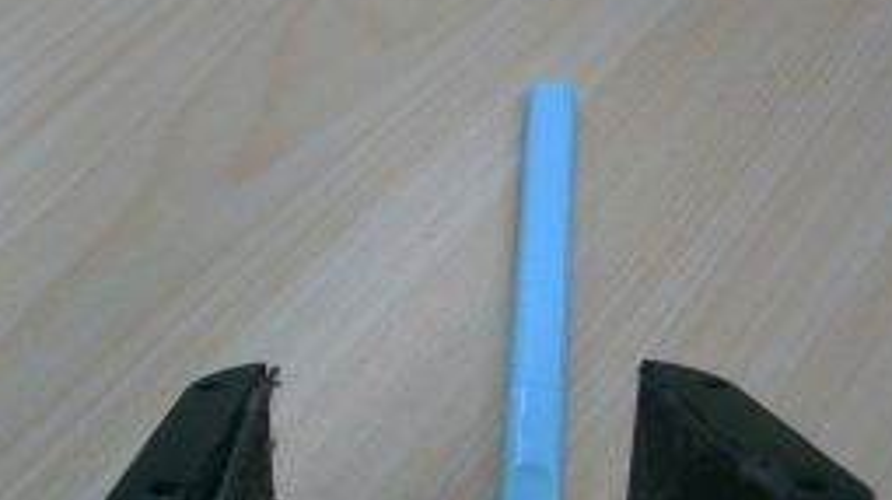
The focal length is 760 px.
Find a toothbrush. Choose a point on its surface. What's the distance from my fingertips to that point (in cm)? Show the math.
Where the fingertips would meet: at (460, 414), depth ~ 11.4 cm
Toothbrush: at (540, 256), depth ~ 17.6 cm
Forward = object depth - fingertip depth = 17.6 - 11.4 = 6.2 cm
Right of the fingertips ~ 2.4 cm
Down from the fingertips ~ -3.2 cm
Straight-line distance = sqrt(forward**2 + right**2 + down**2) = sqrt(6.2**2 + 2.4**2 + (-3.2)**2) = 7.4 cm
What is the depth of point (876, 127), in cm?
19.7
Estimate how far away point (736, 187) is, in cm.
18.9
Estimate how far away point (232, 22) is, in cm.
20.6
